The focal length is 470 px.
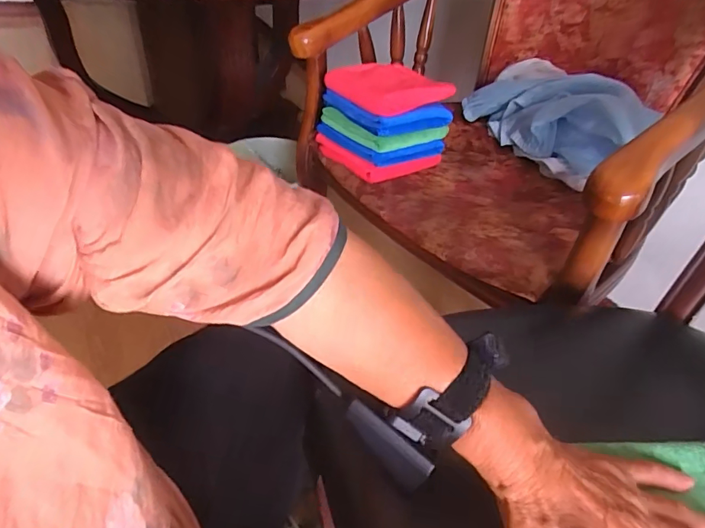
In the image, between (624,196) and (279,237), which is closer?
(279,237)

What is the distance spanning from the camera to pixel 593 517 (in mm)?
271

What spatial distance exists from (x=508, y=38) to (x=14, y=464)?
3.439ft

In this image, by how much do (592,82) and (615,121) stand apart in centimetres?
12.5

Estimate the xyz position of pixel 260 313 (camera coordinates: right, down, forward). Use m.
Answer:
(-0.055, 0.030, 0.283)

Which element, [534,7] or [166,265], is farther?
[534,7]

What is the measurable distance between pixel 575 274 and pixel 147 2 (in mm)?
1308

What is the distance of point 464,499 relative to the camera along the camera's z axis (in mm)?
345

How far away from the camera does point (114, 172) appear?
8.18 inches

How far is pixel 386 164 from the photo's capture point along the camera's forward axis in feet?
2.61

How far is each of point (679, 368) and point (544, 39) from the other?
69.2cm

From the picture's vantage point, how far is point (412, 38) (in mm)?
1094

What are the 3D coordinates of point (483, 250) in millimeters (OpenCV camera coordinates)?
(190, -20, 676)

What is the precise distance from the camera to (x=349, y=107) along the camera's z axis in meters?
0.80

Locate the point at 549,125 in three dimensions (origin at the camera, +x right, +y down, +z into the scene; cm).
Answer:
(34.4, -24.2, 80.6)

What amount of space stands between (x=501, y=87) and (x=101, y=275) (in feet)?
2.99

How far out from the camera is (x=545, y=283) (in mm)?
614

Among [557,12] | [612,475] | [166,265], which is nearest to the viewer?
[166,265]

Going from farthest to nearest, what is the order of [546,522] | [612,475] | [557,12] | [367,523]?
[557,12]
[367,523]
[612,475]
[546,522]

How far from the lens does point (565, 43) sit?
90.5 cm

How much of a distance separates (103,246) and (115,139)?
0.05m

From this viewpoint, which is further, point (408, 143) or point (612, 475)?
point (408, 143)

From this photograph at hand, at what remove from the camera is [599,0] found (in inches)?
33.60
